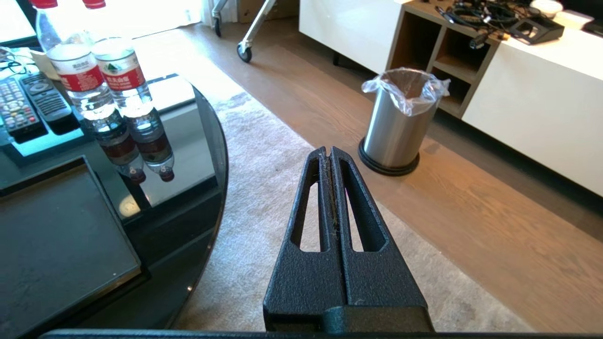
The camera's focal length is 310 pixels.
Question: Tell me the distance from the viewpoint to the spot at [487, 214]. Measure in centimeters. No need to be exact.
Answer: The camera is 102 centimeters from the spot at [487, 214].

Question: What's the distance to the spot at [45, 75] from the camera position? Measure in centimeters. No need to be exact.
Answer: Estimated at 64 centimeters.

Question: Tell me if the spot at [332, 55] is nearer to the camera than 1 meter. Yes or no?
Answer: no

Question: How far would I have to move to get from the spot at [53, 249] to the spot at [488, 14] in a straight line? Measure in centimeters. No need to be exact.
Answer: Just about 131 centimeters.

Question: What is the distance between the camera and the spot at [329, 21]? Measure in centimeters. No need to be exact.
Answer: 148 centimeters.

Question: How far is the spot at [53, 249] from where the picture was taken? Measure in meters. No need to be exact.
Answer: 0.38 meters.

